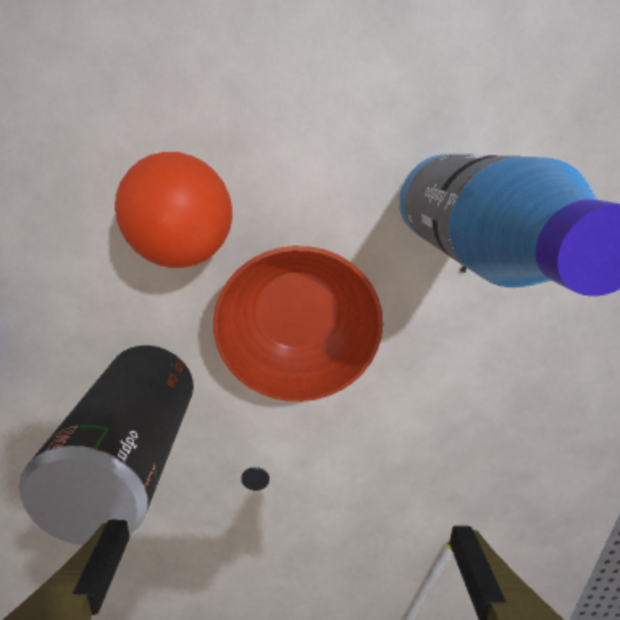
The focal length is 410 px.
Which one is closer to the fingertips here, the ball or the coin? Answer in a sentence. For the ball versus the coin, the item nearer the tool tip is the ball.
How far left or right should I steer the arm to line up with the can? Use cm. Answer in a sentence. For the fingers to line up with the can, the hand should shift 9.1 centimeters left.
The can: still ahead of the fingertips after they advance 11 centimeters in the direction they face? No
Relative to the hand, does the pen fall on the left or right? Tell me briefly. The pen is positioned to the gripper's right.
What's the approach-axis offset to the bottle from the fingertips? Use cm. Answer in a sentence. Along the tool axis, the bottle sits beyond the tool tip by 5.1 centimeters.
